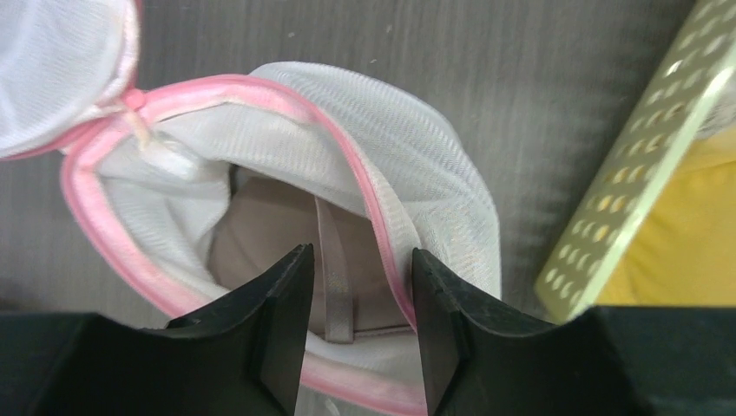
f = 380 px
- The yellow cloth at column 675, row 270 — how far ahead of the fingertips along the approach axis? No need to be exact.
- The approach-axis offset between the TCP and the yellow cloth is 1 centimeter.
